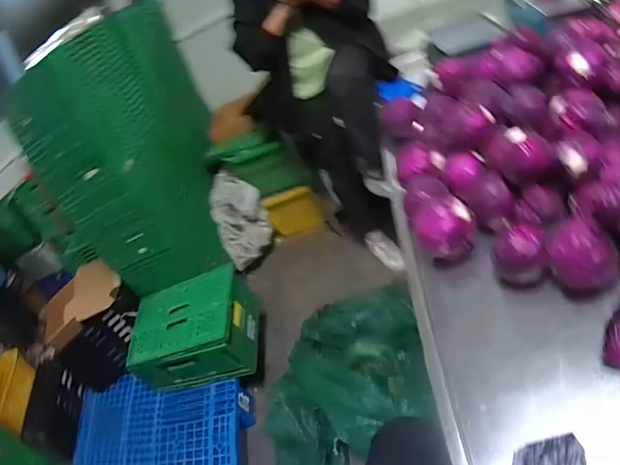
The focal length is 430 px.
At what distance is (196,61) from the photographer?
5339mm

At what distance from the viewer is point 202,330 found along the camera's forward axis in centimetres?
171.7

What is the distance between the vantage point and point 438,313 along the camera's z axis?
754mm

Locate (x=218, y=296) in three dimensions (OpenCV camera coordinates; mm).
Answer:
(-413, 280, 1870)

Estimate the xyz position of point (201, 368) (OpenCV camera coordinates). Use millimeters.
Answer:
(-501, 579, 1770)

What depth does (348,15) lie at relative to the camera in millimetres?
1448

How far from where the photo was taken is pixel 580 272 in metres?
0.574

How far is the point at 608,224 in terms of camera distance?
56.4 cm

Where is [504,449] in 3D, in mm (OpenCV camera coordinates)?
(255, 331, 531)

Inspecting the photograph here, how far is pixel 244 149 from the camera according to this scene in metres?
2.240

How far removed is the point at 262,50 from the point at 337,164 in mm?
599

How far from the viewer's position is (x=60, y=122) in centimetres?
147.4

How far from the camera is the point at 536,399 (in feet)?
1.805

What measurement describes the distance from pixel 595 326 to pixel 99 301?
205.6 cm
